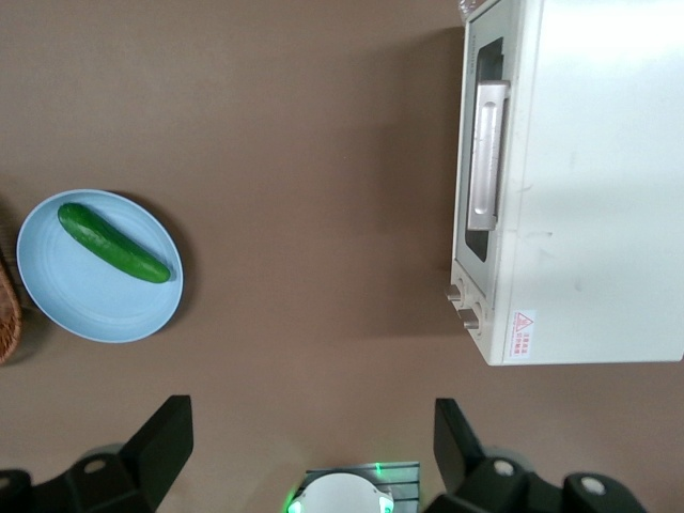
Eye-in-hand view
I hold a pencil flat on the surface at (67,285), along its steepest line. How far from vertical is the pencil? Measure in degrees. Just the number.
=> 77
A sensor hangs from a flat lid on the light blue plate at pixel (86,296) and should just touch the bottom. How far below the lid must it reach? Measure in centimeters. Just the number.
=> 2
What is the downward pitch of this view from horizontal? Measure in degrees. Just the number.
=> 71
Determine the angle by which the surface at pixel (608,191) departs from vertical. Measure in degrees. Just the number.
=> 89
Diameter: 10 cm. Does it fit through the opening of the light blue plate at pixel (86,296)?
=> Yes
